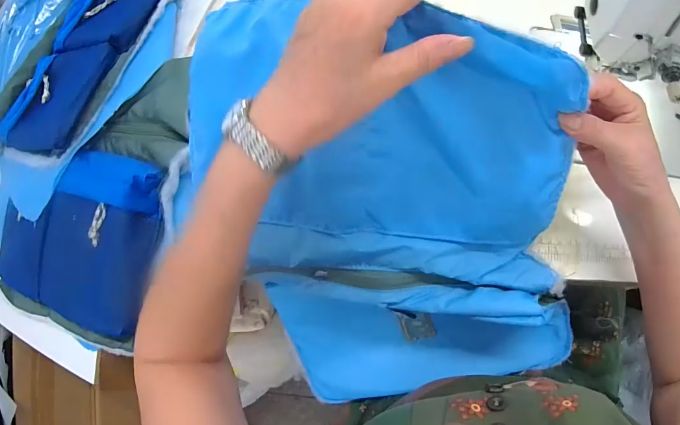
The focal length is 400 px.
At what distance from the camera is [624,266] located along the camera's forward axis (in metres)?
0.318

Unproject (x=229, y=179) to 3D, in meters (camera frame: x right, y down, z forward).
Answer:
(-0.060, -0.017, 0.210)

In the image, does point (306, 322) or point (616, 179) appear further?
point (306, 322)

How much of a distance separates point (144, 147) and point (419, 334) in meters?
0.370

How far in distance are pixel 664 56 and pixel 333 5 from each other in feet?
0.872

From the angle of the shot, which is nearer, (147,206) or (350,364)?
(147,206)

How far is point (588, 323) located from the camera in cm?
46.6

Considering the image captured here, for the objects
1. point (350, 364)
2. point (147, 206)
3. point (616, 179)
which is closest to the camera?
point (616, 179)

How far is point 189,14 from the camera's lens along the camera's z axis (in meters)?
0.476

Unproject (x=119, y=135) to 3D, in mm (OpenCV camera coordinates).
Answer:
(-259, -87, 411)

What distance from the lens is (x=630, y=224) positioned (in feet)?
0.849

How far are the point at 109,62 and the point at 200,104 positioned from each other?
21.3cm

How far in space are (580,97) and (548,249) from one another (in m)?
0.173

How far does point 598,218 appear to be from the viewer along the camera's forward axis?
334 millimetres

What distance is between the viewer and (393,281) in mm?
356

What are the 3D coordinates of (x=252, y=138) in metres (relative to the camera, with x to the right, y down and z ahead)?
(-0.046, -0.038, 0.205)

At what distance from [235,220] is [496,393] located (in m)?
0.220

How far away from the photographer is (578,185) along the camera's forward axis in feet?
1.165

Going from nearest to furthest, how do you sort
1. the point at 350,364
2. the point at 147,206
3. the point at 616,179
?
the point at 616,179
the point at 147,206
the point at 350,364

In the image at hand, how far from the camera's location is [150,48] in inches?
17.02

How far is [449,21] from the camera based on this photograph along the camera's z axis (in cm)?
21.9

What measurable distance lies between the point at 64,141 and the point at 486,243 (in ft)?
1.473
